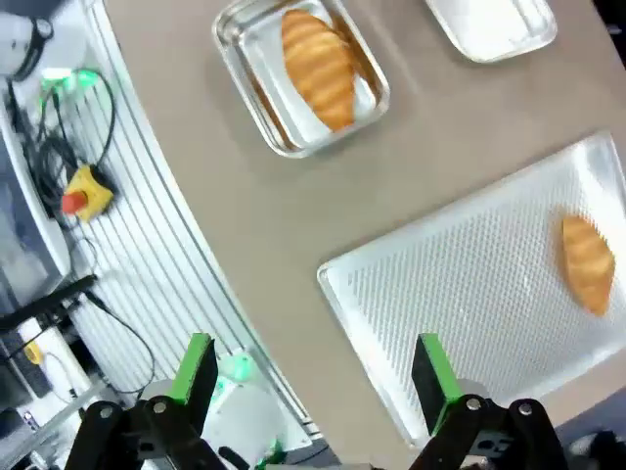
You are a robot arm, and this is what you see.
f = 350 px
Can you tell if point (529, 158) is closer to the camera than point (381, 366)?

Yep

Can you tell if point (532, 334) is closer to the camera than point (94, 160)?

Yep

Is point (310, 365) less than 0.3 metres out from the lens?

Nope

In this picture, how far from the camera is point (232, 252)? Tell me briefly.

Point (232, 252) sits 0.426 metres from the camera.

